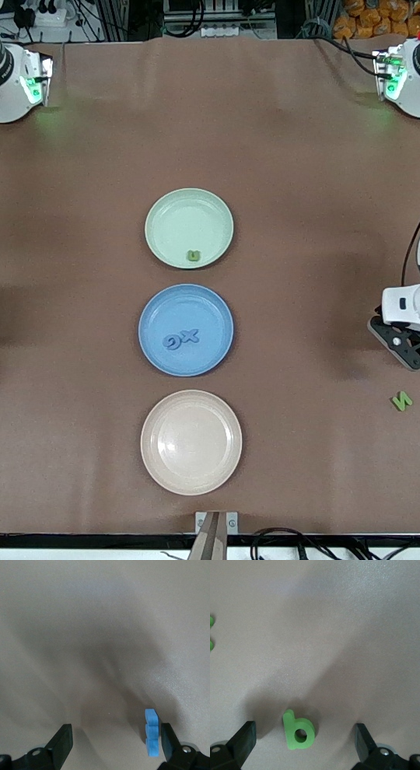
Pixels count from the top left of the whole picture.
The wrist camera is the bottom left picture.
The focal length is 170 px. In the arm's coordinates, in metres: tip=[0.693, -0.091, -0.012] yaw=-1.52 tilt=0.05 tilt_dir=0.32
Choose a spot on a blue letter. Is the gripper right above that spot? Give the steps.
Blue letter: pixel (151, 738)
Going straight down, the gripper lands at: (116, 727)
Error right in the picture ≈ 0.029 m
Error up in the picture ≈ 0.004 m
Picture right, in the arm's axes = (cos(yaw), sin(yaw)) = (cos(-1.52), sin(-1.52)) = (0.051, -0.999)
Picture up, in the arm's axes = (-sin(yaw), cos(yaw)) = (0.999, 0.051)
Move = error right * picture right + error up * picture up = 0.029 * (0.051, -0.999) + 0.004 * (0.999, 0.051) = (0.005, -0.029) m
Goal = tip + move = (0.693, -0.091) + (0.005, -0.029) = (0.698, -0.120) m
Length of the move = sqrt(0.005^2 + (-0.029)^2) = 0.029 m
Lined up (within 0.02 m)? 0.029 >= 0.02, so no
